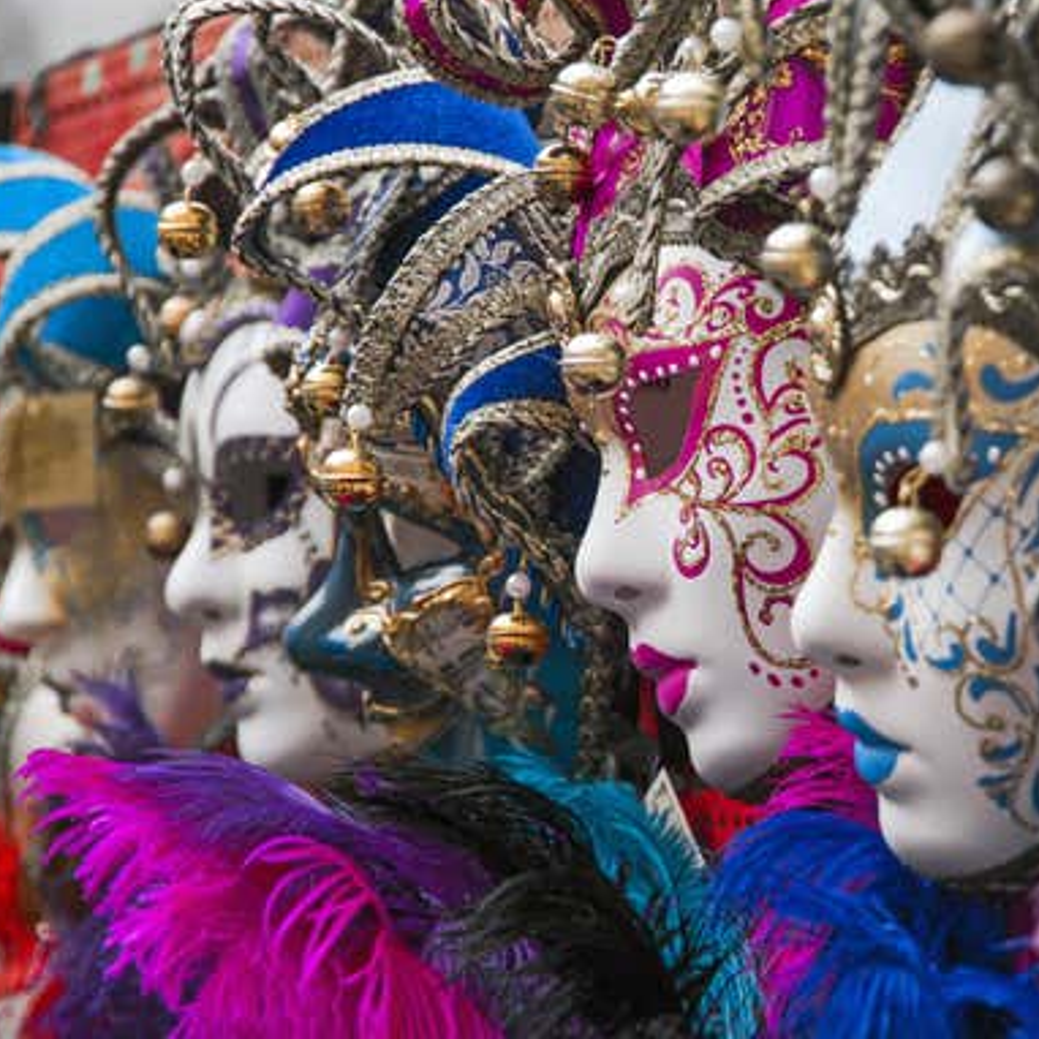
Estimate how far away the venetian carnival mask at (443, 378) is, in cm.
298.6
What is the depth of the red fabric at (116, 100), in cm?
420.4
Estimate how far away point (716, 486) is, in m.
2.774
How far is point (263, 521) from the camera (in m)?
3.147
